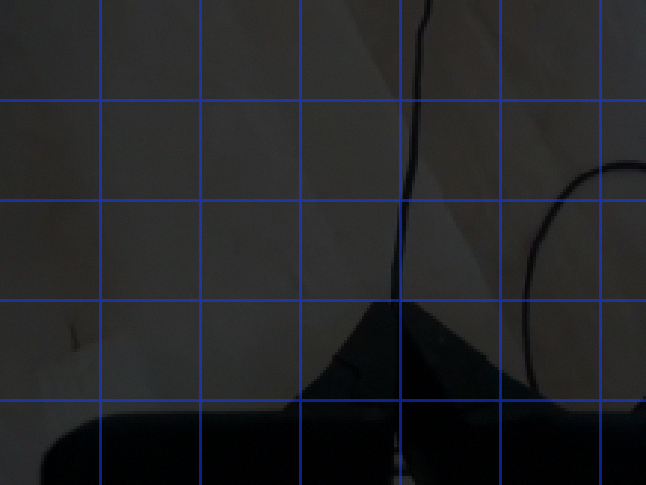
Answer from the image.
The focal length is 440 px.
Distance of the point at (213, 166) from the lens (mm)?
179 mm from the camera.
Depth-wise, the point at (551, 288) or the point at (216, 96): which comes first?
Pretty sure it's the point at (551, 288).
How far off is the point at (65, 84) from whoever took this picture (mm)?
It's about 196 mm away.
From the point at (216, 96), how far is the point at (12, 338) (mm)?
roughly 126 mm
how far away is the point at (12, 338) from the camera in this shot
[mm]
Somewhere near 183 mm.
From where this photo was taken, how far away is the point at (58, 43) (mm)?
The camera is 200 mm from the point at (58, 43).
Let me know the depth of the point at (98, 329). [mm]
The depth is 177 mm.
